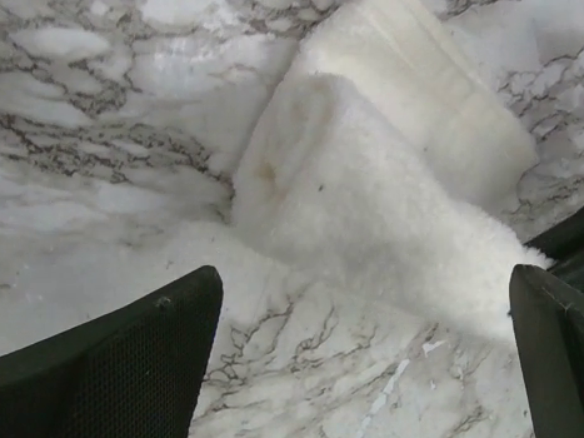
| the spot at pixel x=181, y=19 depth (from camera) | 20.6 cm |
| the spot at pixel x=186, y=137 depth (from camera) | 21.5 cm |
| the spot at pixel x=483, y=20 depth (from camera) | 28.1 cm |
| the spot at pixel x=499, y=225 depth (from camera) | 20.1 cm |
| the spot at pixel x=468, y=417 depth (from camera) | 33.9 cm |
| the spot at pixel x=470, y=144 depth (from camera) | 27.8 cm |
